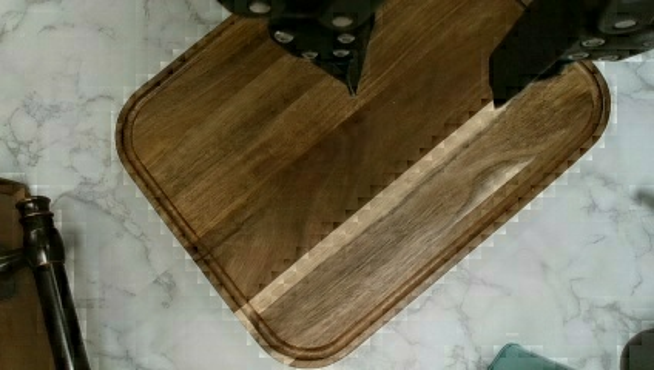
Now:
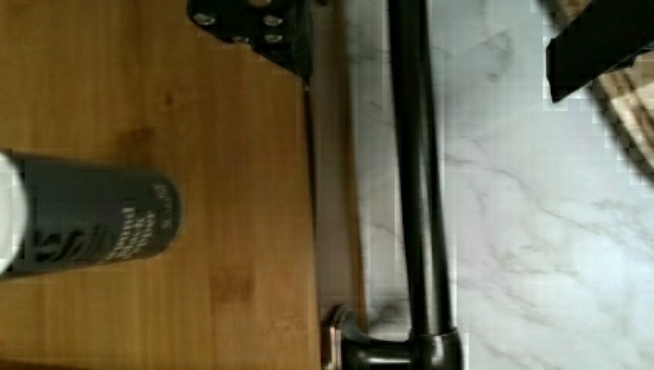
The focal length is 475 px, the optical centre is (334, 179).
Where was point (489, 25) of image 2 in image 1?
[158, 268]
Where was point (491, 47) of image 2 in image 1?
[161, 283]
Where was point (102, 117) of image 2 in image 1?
out of view
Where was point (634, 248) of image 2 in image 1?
out of view
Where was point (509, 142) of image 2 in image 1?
[186, 350]
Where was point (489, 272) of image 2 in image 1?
out of view
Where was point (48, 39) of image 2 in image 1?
out of view
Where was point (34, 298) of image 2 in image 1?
out of view
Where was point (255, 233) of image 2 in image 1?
out of view
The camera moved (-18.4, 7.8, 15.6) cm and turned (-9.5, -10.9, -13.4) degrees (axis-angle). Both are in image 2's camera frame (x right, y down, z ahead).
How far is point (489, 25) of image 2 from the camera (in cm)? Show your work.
Match in image 1: (158, 268)
Lens distortion: small
Without the rotation = (158, 268) rotated by (9.5, 10.9, 13.4) degrees = (250, 156)
Shift in x = 250 - 489 = -239 px
Pixels from centre = 250 - 334 = -84 px
Depth = (focal length * move right - pixels from centre * move ahead) / shift = (475 * (-18.4) - (-84) * 15.6) / (-239) = (-8740 - (-1310.4)) / (-239) = -7429.6 / (-239) = 31.1 cm
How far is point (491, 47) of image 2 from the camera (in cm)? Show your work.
Match in image 1: (161, 283)
Lens distortion: small
Without the rotation = (161, 283) rotated by (9.5, 10.9, 13.4) degrees = (250, 170)
Shift in x = 250 - 491 = -241 px
Pixels from centre = 250 - 334 = -84 px
Depth = (focal length * move right - pixels from centre * move ahead) / shift = (475 * (-18.4) - (-84) * 15.6) / (-241) = (-8740 - (-1310.4)) / (-241) = -7429.6 / (-241) = 30.8 cm
